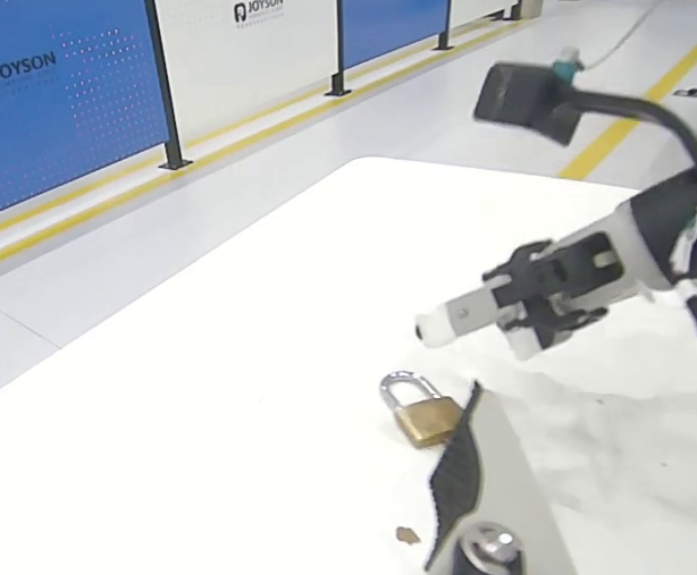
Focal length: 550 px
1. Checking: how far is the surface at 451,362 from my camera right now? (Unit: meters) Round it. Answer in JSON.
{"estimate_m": 0.5}
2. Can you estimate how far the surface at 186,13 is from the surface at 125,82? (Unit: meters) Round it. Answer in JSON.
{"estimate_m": 0.5}
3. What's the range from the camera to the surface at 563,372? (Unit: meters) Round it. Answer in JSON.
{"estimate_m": 0.5}
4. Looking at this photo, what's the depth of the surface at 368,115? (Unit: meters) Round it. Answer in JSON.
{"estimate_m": 3.4}
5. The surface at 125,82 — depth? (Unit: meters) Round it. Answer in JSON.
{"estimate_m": 2.5}
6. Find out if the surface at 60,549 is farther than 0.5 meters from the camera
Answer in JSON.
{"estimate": false}
